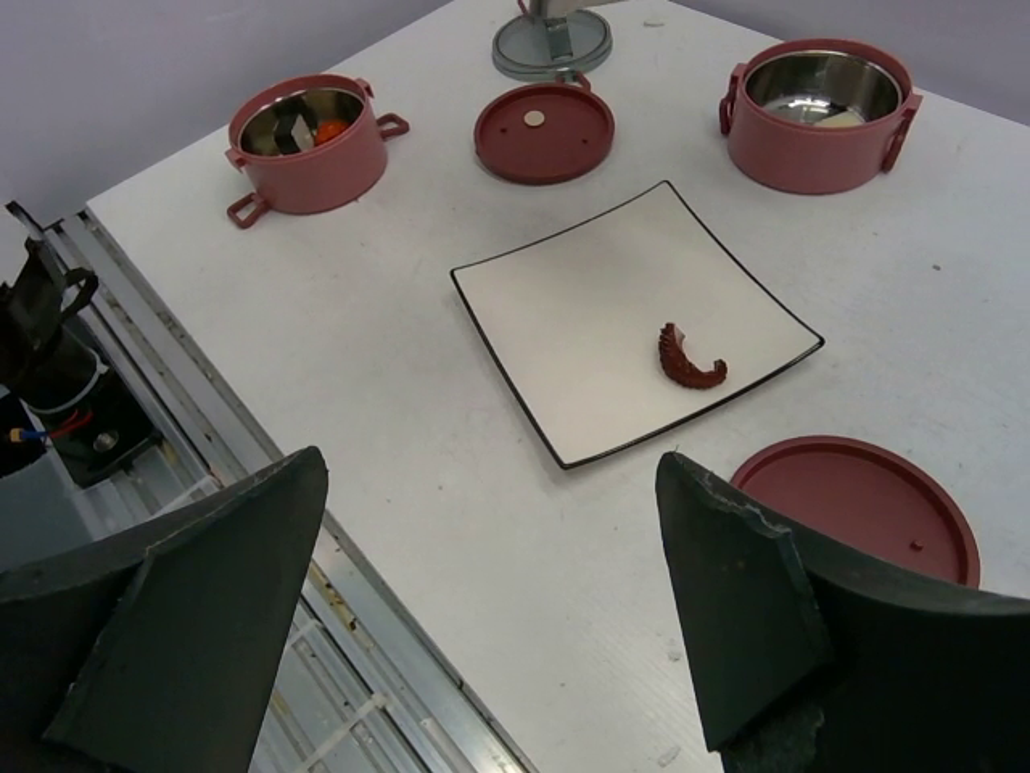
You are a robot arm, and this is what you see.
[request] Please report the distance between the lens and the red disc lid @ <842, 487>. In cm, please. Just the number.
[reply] 40.9
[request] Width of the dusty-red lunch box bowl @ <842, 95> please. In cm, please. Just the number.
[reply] 16.4
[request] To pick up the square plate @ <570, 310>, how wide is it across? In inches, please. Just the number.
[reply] 8.5
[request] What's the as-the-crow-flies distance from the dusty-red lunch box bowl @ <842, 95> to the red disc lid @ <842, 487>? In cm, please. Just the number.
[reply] 40.1
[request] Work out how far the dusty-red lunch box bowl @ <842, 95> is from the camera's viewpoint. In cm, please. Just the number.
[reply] 59.1
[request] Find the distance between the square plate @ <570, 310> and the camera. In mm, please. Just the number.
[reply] 513
